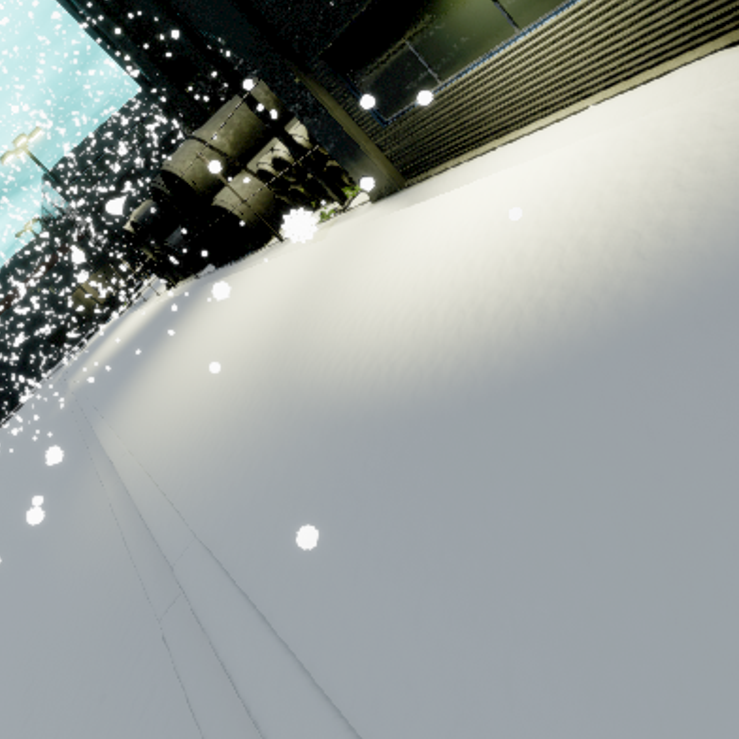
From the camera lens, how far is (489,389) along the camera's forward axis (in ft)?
13.5

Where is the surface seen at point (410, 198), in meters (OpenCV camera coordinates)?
(0.62, -2.73, 9.38)

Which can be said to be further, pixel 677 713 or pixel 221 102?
pixel 221 102

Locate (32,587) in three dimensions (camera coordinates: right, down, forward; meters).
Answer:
(-5.23, 3.31, 9.41)

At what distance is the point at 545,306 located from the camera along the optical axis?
4284 millimetres

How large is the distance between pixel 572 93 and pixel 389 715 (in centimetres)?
658

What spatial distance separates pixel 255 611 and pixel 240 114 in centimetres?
1610

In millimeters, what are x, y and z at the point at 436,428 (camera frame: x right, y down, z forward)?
(422, 363, 4194)

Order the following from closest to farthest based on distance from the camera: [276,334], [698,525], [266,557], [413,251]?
[698,525] → [266,557] → [413,251] → [276,334]

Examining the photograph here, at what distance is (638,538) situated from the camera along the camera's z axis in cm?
270

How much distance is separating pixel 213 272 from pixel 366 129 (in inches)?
504

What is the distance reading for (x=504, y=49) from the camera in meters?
6.89

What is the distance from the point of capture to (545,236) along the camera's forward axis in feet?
16.4

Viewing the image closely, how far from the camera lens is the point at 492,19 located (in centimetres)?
677

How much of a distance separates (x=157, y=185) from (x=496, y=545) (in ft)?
59.3

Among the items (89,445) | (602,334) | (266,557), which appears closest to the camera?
(602,334)

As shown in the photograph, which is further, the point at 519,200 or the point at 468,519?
the point at 519,200

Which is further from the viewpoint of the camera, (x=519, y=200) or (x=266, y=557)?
(x=519, y=200)

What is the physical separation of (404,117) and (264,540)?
6.69m

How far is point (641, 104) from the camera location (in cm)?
586

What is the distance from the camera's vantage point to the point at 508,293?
4.80 meters

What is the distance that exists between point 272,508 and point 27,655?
15.6 ft

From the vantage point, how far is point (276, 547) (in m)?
4.60
